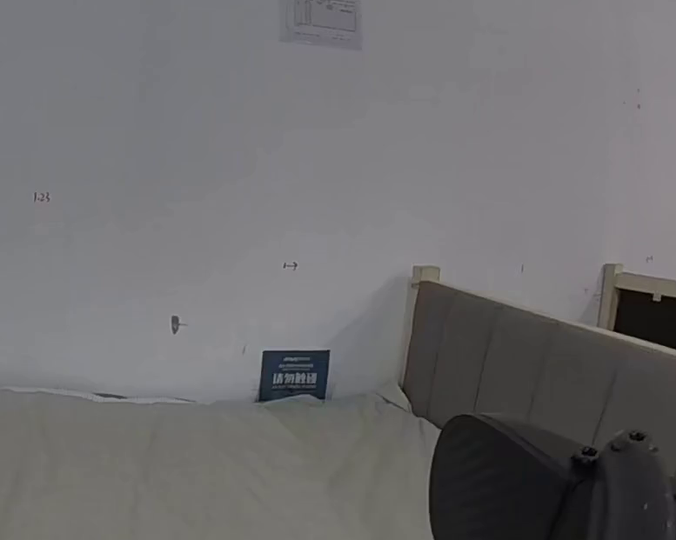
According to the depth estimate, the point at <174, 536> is 614 millimeters from the camera.
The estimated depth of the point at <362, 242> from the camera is 1288 millimeters.
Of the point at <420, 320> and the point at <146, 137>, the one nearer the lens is the point at <146, 137>.
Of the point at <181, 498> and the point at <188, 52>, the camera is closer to the point at <181, 498>.
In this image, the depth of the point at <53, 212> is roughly 993 millimeters.
